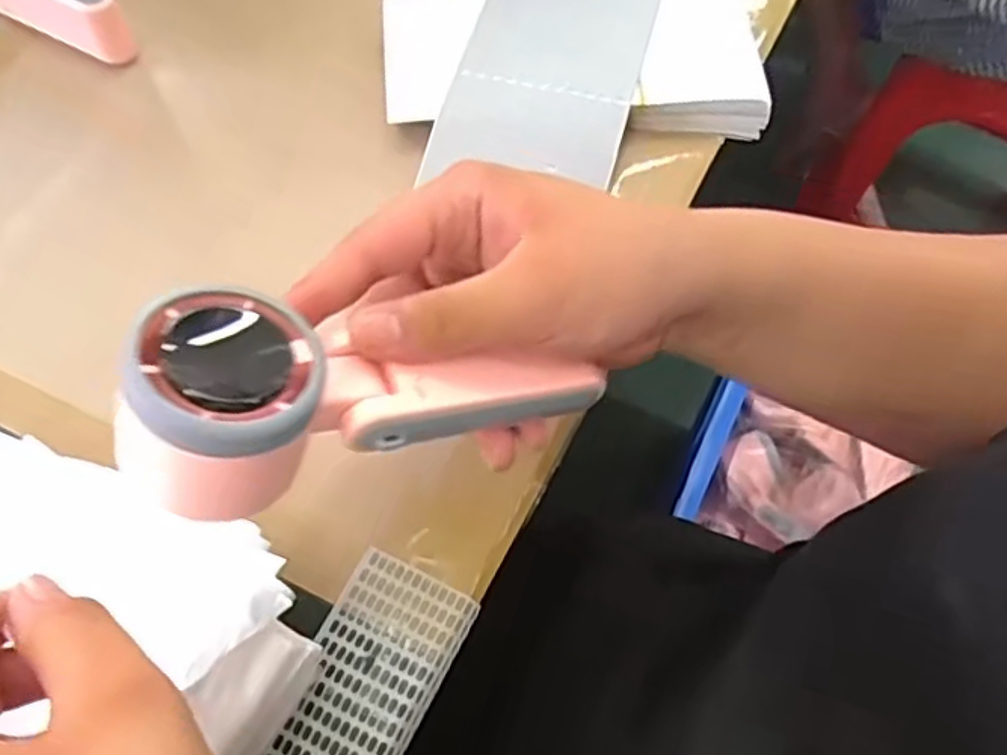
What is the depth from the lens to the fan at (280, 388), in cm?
28.6
